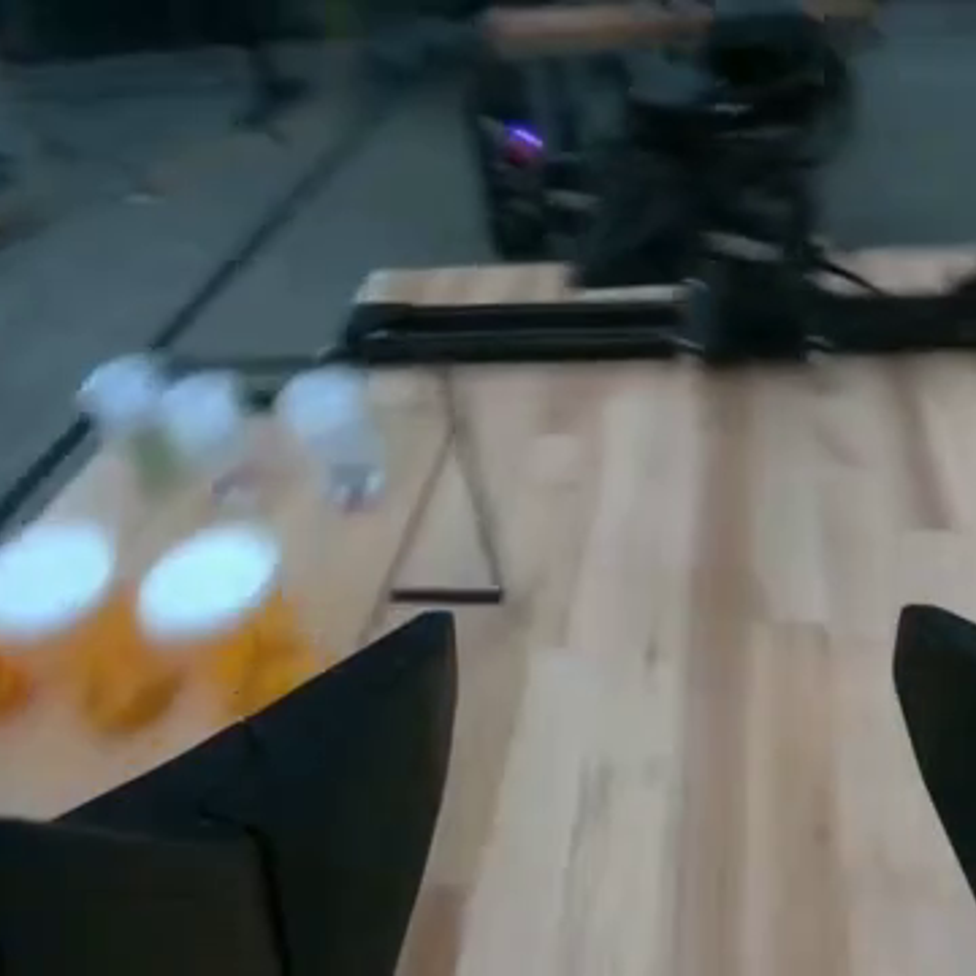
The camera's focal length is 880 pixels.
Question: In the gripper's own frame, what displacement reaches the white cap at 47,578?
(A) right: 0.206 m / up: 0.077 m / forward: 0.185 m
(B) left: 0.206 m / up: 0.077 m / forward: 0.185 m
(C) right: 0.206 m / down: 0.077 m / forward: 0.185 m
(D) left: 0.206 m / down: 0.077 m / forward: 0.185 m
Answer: D

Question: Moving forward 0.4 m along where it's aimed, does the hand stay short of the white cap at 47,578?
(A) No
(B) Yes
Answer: A

